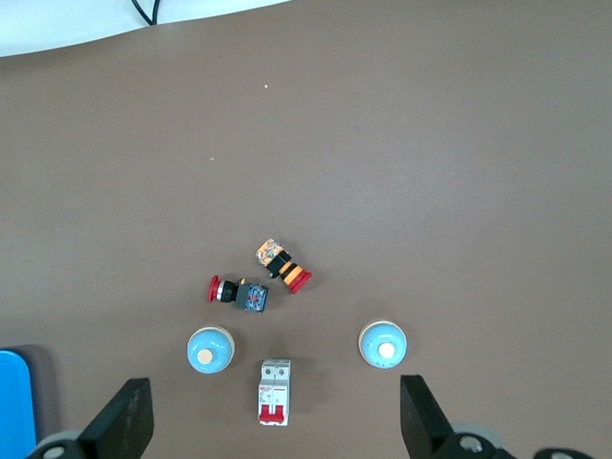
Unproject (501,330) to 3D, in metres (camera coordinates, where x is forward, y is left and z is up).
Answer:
(0.580, -0.269, -0.140)

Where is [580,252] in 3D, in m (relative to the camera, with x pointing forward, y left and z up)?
(0.578, -0.378, -0.032)

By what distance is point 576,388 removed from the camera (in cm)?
57.5

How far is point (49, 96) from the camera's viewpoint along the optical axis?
23.85 inches

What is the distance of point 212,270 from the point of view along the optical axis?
0.592 metres

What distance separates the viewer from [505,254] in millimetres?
582

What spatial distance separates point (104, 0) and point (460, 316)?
26.78 inches

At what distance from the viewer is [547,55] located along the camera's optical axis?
585 millimetres

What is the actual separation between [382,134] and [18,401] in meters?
0.641

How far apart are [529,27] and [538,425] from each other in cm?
55.2

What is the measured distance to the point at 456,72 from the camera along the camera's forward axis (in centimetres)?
58.9

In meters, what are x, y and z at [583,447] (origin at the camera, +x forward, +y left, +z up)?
(0.573, -0.379, -0.298)

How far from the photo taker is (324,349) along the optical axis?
0.586 m

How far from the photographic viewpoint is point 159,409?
59.0 centimetres

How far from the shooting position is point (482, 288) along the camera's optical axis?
58.2 cm

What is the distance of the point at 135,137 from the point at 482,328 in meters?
0.556

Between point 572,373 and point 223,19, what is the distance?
2.283ft

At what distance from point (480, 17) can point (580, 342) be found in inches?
18.59
